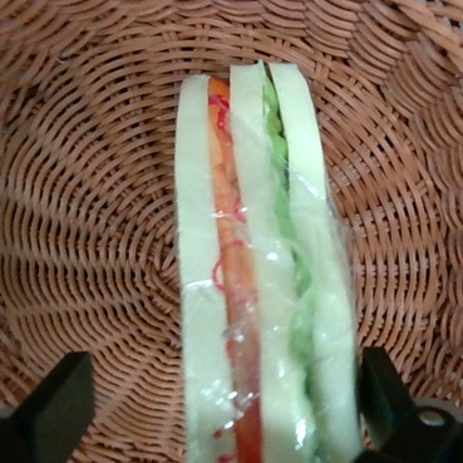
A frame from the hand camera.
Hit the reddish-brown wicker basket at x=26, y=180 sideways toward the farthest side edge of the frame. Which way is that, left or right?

right

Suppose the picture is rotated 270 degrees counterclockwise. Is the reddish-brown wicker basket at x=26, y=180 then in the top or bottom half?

top

